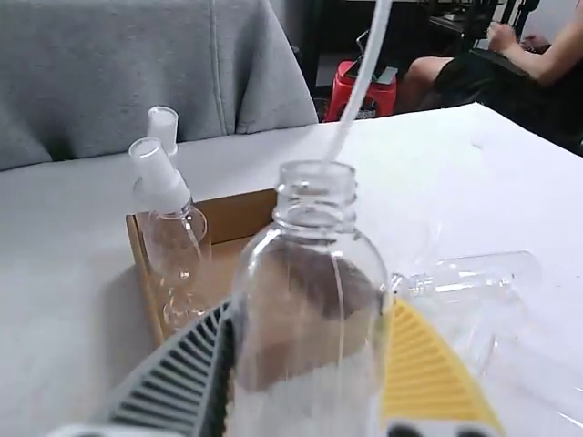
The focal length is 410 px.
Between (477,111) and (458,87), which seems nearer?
(477,111)

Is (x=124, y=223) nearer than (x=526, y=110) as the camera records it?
Yes

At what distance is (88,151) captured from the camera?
1.567ft

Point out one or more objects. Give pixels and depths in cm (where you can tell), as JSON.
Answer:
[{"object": "open clear bottle", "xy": [311, 273]}, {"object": "uncapped bottle", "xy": [474, 279], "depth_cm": 38.2}]

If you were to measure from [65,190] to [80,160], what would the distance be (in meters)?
0.065

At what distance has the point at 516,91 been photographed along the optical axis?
135.1 cm

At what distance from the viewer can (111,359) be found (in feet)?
0.969

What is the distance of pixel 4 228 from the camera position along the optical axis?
40.2 centimetres

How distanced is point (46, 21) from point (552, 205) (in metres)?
0.556

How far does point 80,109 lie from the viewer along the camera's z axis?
434mm

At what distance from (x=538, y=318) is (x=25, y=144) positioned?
0.527 meters

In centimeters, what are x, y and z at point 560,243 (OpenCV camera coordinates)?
(27.8, 2.5, 42.9)

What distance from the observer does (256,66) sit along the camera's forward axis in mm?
496

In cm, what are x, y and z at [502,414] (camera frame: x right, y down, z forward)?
(14.0, 13.1, 27.7)

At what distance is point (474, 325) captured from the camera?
0.338m

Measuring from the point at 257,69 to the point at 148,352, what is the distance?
0.347m

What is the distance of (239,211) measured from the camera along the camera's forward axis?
37.6cm

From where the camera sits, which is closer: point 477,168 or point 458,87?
point 477,168
